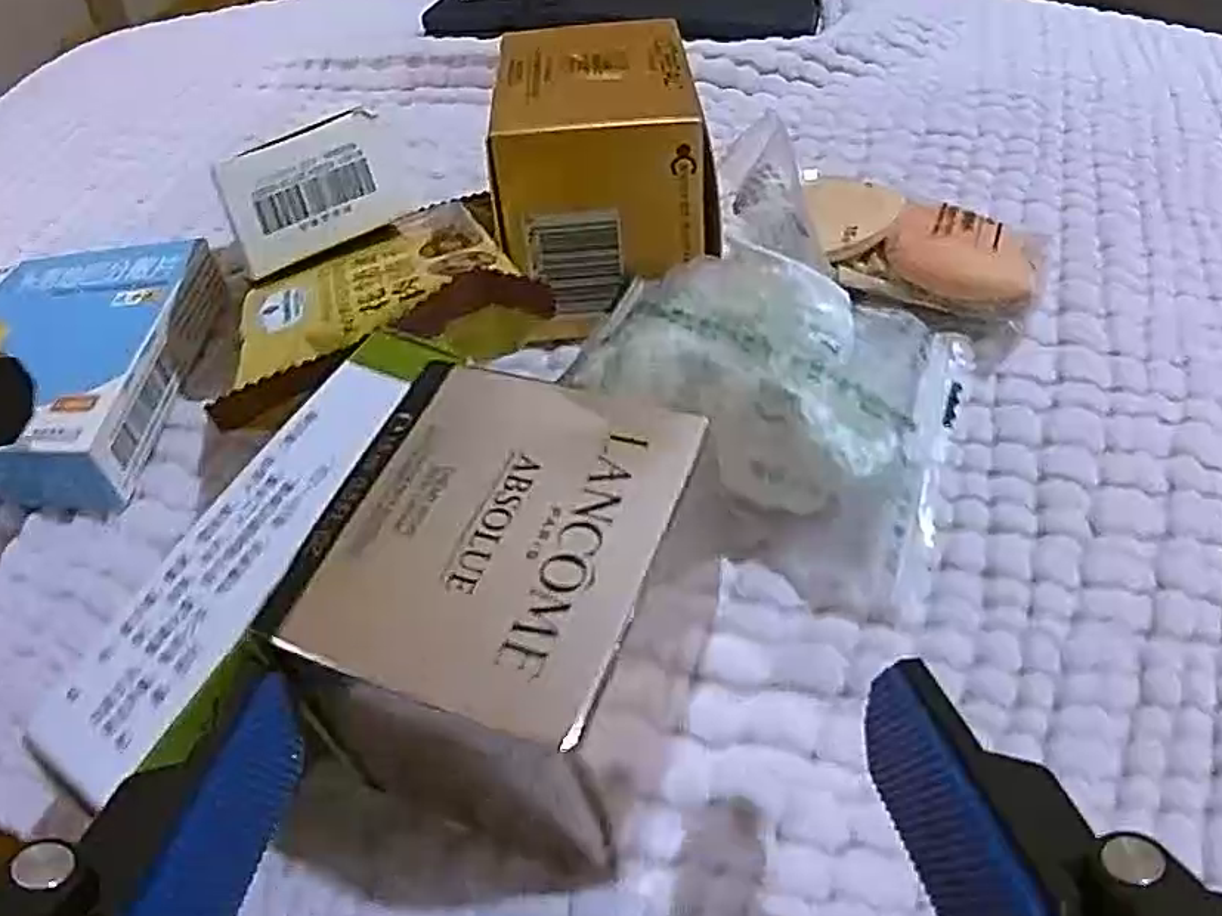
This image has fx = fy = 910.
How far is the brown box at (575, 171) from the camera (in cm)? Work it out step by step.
Physical size ~ 4.6 cm
Endpoints: (489, 182), (709, 155)
Size in pixels = sqrt((709 - 489)**2 + (182 - 155)**2) = 222 px
Depth = focal length * physical size / size in pixels = 910 * 4.6 / 222 = 18.9 cm
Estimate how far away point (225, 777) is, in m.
0.089
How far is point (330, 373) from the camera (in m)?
0.168
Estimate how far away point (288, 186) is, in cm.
18.6
